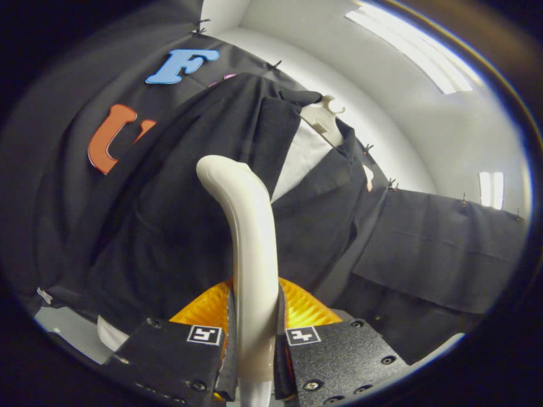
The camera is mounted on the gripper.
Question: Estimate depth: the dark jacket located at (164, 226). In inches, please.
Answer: 7.4 in

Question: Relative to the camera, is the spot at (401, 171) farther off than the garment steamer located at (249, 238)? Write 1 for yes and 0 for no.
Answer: 1

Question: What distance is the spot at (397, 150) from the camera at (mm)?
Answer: 1372 mm

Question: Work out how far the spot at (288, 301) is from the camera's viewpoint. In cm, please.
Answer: 9.8 cm

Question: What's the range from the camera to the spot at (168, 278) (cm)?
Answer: 18.3 cm

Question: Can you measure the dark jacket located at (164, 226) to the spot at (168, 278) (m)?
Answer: 0.075 m

